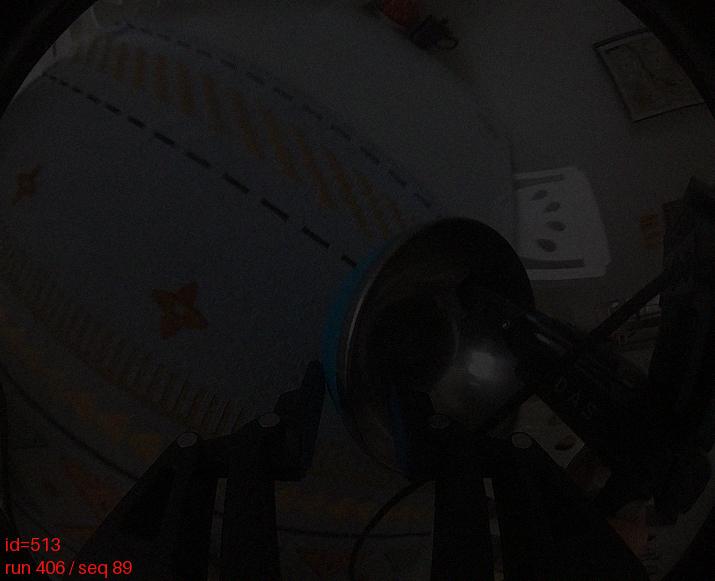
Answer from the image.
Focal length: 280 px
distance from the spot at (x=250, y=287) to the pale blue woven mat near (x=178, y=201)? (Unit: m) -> 0.086
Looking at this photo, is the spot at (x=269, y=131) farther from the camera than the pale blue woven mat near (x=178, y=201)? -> yes
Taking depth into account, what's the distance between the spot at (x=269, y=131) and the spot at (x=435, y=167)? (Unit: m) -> 0.225
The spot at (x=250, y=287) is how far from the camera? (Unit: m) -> 0.182
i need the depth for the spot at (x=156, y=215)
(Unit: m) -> 0.150
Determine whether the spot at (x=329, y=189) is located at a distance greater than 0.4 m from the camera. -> no
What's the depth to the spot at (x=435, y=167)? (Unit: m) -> 0.330
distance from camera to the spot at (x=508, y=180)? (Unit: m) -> 0.485
